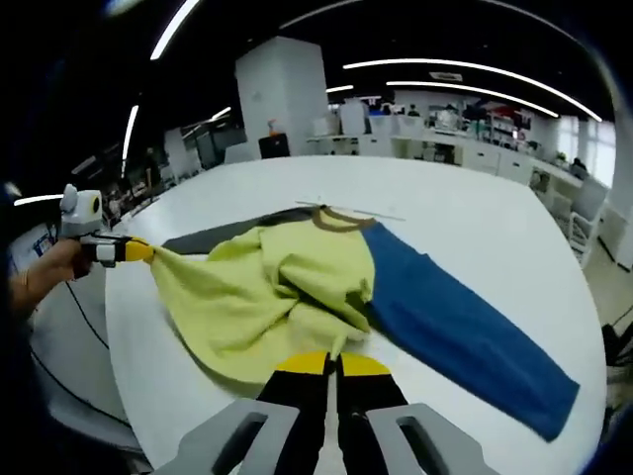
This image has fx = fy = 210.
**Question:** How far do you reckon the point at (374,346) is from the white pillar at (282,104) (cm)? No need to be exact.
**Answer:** From the point at (374,346) to the white pillar at (282,104) it is 304 cm.

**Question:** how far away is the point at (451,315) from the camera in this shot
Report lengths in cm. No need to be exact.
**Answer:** From the viewpoint of this photo, the point at (451,315) is 20 cm away.

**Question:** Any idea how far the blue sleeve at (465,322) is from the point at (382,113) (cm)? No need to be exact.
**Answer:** The vector from the blue sleeve at (465,322) to the point at (382,113) has a length of 297 cm.

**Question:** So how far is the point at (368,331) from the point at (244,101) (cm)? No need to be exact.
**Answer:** The Euclidean distance from the point at (368,331) to the point at (244,101) measures 361 cm.

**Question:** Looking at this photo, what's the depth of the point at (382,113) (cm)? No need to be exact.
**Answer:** Seen from the camera, the point at (382,113) lies at a depth of 231 cm.

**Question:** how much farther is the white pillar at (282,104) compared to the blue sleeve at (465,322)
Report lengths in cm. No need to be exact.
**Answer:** Seen from the camera, the white pillar at (282,104) lies further off than the blue sleeve at (465,322) by about 206 cm.

